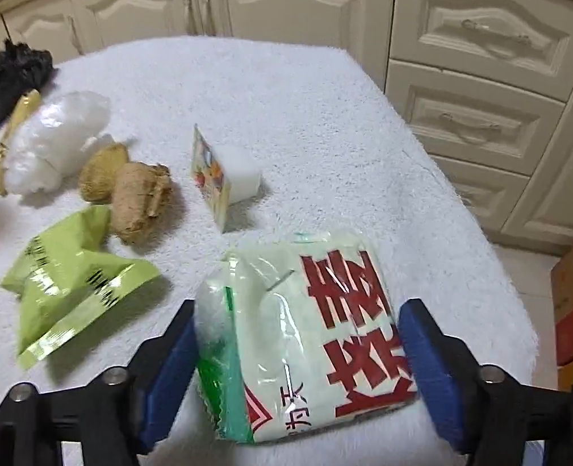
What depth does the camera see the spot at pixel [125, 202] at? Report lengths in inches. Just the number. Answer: 5.7
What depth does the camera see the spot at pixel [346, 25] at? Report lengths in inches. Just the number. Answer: 22.7
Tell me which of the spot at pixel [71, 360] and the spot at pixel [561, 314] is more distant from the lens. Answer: spot at pixel [561, 314]
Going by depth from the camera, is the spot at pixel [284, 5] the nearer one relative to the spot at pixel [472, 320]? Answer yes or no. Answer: No.
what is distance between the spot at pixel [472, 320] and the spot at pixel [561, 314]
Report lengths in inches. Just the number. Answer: 37.9
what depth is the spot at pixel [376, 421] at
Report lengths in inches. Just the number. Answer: 4.0
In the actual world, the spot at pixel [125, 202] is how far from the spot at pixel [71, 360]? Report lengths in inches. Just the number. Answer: 2.9
